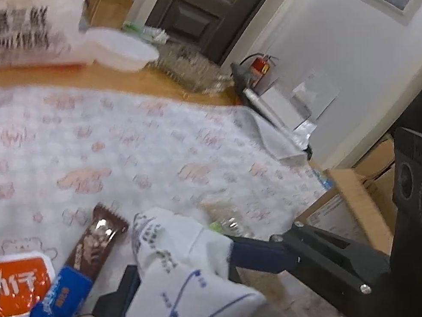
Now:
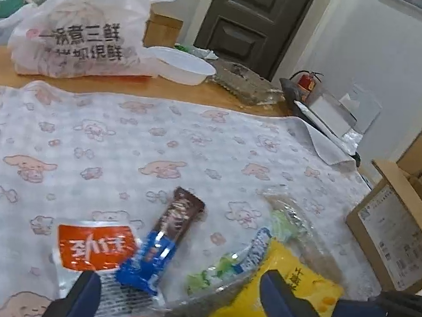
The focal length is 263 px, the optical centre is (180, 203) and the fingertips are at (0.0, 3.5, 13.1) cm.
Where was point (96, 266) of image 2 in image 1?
[6, 312]
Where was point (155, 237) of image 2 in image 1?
[67, 274]
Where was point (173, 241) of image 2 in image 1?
[87, 276]
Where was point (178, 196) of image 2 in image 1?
[97, 216]
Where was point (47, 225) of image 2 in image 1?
out of view
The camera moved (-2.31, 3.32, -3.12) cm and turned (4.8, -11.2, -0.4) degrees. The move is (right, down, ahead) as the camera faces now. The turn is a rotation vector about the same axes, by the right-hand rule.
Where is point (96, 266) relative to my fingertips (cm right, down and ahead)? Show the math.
In image 1: (6, 312)
Lens distortion: too large to triangulate
Depth ~ 16.7 cm
Right of the camera ~ -5.7 cm
Down from the camera ~ 4.2 cm
Offset = (right, down, depth) - fingertips = (-5.7, 4.2, 16.7) - (0.0, 3.5, 13.1) = (-5.7, 0.7, 3.6) cm
Between the fingers? no
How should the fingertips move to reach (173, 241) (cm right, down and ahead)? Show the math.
In image 1: (87, 276)
Lens distortion: too large to triangulate
Depth ~ 19.5 cm
Right of the camera = (x - centre x) * depth / focal length = (173 - 180) * 19.5 / 263 = -0.5 cm
Down from the camera = (y - centre y) * depth / focal length = (241 - 203) * 19.5 / 263 = 2.8 cm
Offset = (right, down, depth) - fingertips = (-0.5, 2.8, 19.5) - (0.0, 3.5, 13.1) = (-0.5, -0.7, 6.4) cm
Between the fingers? no
